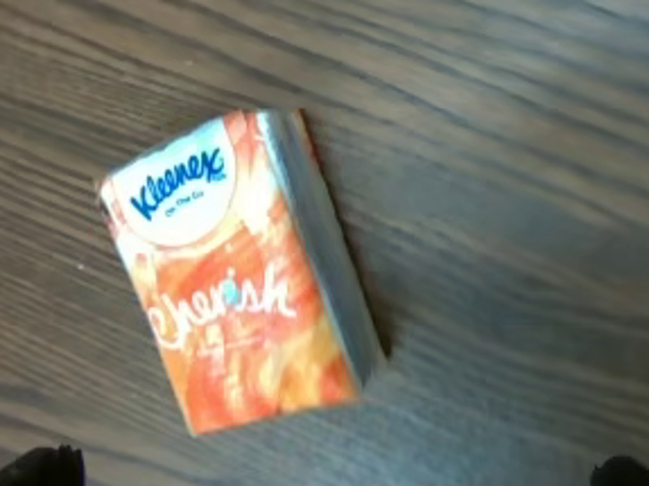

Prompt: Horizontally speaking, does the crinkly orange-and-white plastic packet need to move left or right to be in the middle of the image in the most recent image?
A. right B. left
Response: A. right

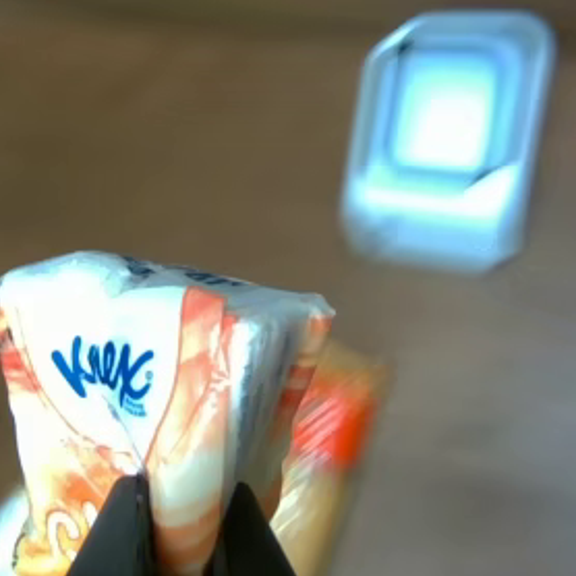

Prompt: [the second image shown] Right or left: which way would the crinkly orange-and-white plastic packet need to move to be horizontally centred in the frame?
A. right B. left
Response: A. right

